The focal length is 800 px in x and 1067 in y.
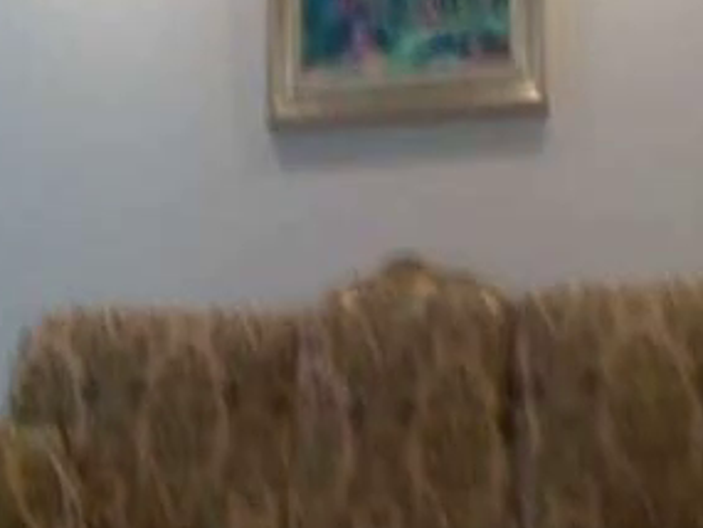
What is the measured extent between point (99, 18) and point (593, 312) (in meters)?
1.582

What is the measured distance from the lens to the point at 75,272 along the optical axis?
2.373 m

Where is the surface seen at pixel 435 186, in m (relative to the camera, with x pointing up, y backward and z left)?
(0.164, -2.267, -0.236)

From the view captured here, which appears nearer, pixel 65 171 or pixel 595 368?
pixel 595 368

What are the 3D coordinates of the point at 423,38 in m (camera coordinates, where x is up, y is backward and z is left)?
(0.484, -2.312, -0.204)

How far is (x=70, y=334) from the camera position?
2.051m

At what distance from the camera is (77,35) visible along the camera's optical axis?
245.5 centimetres

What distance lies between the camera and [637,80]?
7.263 ft

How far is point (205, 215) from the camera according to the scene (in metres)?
2.340

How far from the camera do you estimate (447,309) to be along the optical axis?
1963 millimetres

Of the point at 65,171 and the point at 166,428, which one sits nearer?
the point at 166,428

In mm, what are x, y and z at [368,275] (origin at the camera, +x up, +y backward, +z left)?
(-24, -2256, -48)

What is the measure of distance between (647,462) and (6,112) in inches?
77.34

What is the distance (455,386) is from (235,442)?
1.756 feet

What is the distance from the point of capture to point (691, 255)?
2.146 metres

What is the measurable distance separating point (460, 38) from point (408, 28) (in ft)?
0.492

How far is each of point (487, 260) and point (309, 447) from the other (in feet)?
2.178

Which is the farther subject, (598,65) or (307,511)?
(598,65)

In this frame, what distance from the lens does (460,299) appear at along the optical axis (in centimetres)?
197.0

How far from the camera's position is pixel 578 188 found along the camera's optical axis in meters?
2.210

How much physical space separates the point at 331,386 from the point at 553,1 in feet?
3.426
